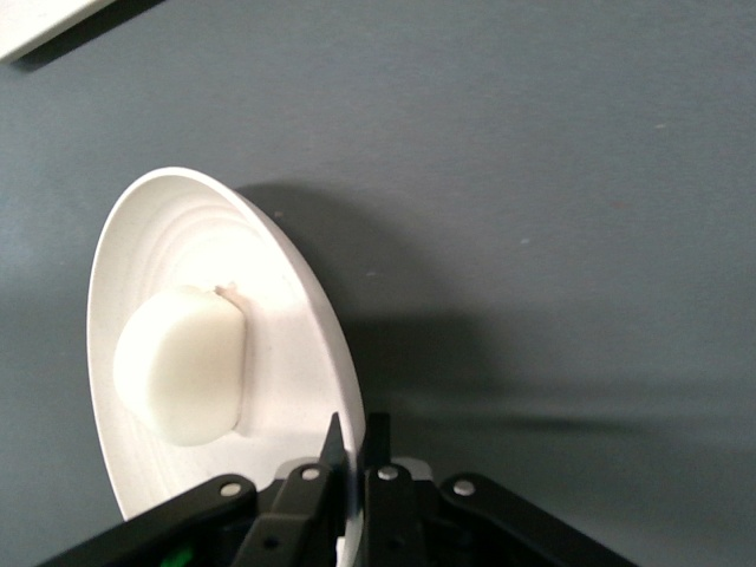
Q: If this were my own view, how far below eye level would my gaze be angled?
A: 62°
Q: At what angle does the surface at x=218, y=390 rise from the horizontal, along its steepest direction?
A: 66°
